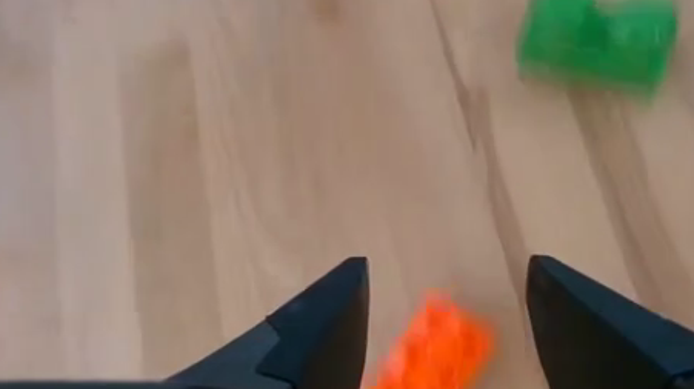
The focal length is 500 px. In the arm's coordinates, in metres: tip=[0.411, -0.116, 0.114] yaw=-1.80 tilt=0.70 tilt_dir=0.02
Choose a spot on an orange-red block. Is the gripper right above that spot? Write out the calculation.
Orange-red block: at (440, 354)
Going straight down, the gripper lands at: (485, 325)
Error right in the image ≈ -0.017 m
Error up in the image ≈ -0.012 m
Image right, in the arm's axes = (cos(yaw), sin(yaw)) = (cos(-1.80), sin(-1.80)) = (-0.227, -0.974)
Image up, in the arm's axes = (-sin(yaw), cos(yaw)) = (0.974, -0.227)
Move = error right * image right + error up * image up = -0.017 * (-0.227, -0.974) + (-0.012) * (0.974, -0.227) = (-0.008, 0.019) m
New position = tip + move = (0.411, -0.116) + (-0.008, 0.019) = (0.403, -0.097) m
Distance to move = sqrt((-0.008)^2 + 0.019^2) = 0.021 m
Lined up (within 0.02 m)? 0.021 >= 0.02, so no
